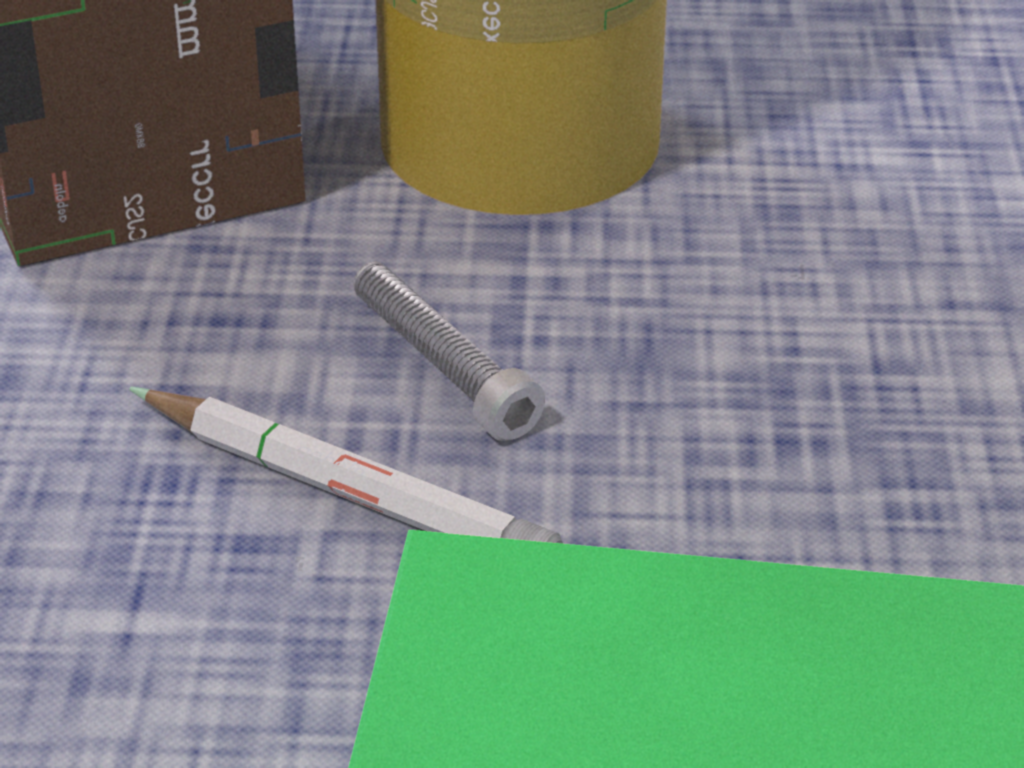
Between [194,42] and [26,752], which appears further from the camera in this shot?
[194,42]

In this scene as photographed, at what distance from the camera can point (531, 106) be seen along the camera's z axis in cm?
44.1

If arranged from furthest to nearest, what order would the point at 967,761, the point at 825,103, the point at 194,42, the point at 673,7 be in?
1. the point at 673,7
2. the point at 825,103
3. the point at 194,42
4. the point at 967,761

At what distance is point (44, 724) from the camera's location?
1.130ft

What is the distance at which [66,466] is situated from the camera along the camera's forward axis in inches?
15.48

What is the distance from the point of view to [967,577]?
371 mm

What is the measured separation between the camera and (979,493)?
0.388 m

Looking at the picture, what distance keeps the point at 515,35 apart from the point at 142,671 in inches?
5.87

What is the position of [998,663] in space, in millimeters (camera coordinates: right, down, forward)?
(59, 34, 272)

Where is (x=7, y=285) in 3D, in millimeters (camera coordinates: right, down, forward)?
(-99, -19, 437)

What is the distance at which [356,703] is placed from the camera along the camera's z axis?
34.8cm

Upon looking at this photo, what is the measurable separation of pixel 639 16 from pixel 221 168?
3.48 inches

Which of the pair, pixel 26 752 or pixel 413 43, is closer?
pixel 26 752

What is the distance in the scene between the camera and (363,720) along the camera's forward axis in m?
0.264

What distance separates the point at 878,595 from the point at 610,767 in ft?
0.148

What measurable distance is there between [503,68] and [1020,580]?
0.143 m

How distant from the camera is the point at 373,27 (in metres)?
0.518
